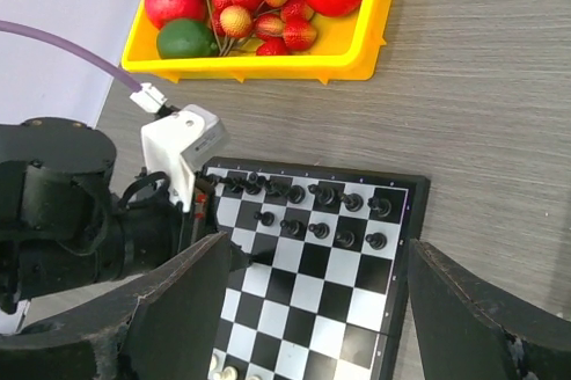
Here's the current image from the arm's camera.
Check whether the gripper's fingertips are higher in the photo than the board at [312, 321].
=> Yes.
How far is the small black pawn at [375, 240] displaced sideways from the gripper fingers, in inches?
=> 1.8 inches right.
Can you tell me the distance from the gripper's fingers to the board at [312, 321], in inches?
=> The gap is 11.4 inches.
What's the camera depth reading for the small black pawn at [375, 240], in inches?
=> Roughly 15.5 inches.
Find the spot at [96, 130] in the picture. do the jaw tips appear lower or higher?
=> The jaw tips are lower in the picture.
